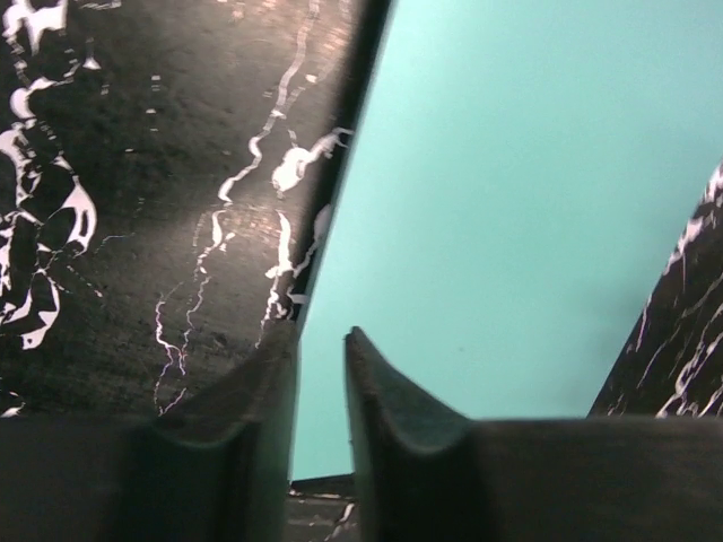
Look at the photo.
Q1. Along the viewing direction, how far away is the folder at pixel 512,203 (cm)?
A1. 25.9 centimeters

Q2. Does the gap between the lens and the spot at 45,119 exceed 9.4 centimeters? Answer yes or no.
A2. yes

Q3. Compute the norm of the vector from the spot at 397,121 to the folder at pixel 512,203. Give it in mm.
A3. 81 millimeters

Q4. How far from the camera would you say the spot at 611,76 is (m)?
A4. 0.249 meters

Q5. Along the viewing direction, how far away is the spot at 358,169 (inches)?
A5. 8.7 inches

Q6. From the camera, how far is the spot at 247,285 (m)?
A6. 0.226 meters

